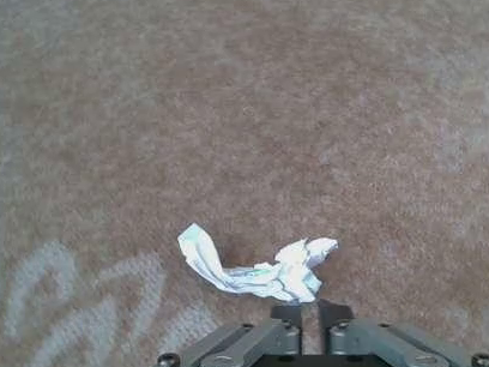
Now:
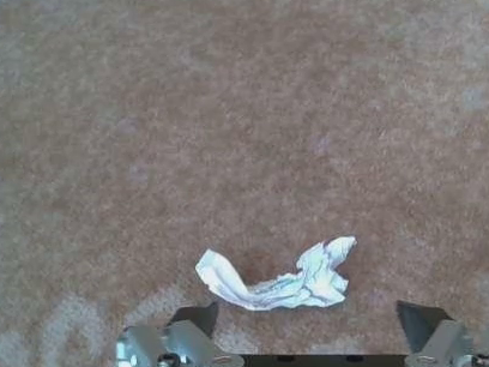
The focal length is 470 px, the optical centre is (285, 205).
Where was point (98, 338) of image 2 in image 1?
[68, 286]
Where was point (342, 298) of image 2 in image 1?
[312, 298]
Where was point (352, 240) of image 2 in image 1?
[334, 243]
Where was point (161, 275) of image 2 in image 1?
[144, 240]
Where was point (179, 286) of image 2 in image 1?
[159, 254]
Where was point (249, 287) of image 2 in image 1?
[225, 269]
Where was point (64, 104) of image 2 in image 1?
[94, 67]
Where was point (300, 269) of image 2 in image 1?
[277, 261]
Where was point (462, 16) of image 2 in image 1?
out of view
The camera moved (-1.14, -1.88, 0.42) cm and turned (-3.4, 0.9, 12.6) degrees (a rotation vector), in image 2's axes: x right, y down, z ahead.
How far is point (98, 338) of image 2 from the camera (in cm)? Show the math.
Match in image 1: (68, 286)
Lens distortion: small
With the camera's turn undone = (68, 286) rotated by (3.4, -0.9, -12.6) degrees = (81, 304)
Parallax in y = 304 − 338 = -34 px
Pixels from centre = 304 − 205 = 99 px
Depth = (focal length × move down − pixels from centre × move ahead) / parallax = (470 × (-1.88) − 99 × 0.42) / (-34) = (-883.6 − 41.58) / (-34) = -925.18 / (-34) = 27.2 cm
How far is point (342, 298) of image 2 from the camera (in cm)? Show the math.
Match in image 1: (312, 298)
Lens distortion: small
With the camera's turn undone = (312, 298) rotated by (3.4, -0.9, -12.6) degrees = (321, 262)
Parallax in y = 262 − 298 = -36 px
Pixels from centre = 262 − 205 = 57 px
Depth = (focal length × move down − pixels from centre × move ahead) / parallax = (470 × (-1.88) − 57 × 0.42) / (-36) = (-883.6 − 23.94) / (-36) = -907.54 / (-36) = 25.2 cm
